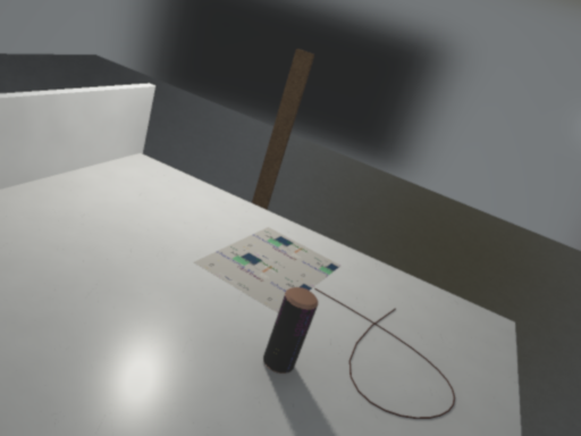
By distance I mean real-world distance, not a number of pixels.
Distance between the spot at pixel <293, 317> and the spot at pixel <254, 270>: 32 centimeters
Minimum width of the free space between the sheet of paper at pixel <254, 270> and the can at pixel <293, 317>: 11 centimeters
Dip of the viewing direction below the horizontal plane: 23 degrees
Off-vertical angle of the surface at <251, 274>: 90 degrees
